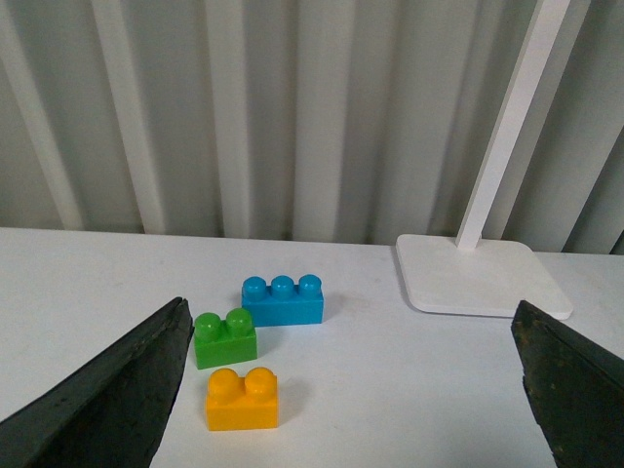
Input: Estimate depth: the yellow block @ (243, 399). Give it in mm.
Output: 341 millimetres or so.
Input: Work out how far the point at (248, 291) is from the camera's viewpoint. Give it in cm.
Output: Depth: 44.2 centimetres.
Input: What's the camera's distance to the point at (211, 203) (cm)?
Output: Approximately 68.3 centimetres.
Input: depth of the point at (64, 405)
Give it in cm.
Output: Roughly 6.3 centimetres from the viewpoint.
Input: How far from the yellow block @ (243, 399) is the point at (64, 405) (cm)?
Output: Best guess: 30.1 centimetres.
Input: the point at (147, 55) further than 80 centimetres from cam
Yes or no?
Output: no
